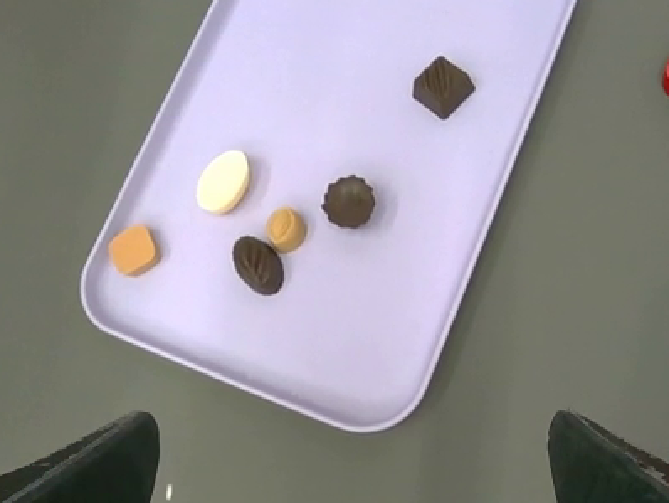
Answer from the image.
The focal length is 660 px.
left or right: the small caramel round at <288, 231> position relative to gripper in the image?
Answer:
left
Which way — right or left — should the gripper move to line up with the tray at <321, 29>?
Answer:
left
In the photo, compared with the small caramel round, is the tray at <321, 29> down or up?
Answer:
up
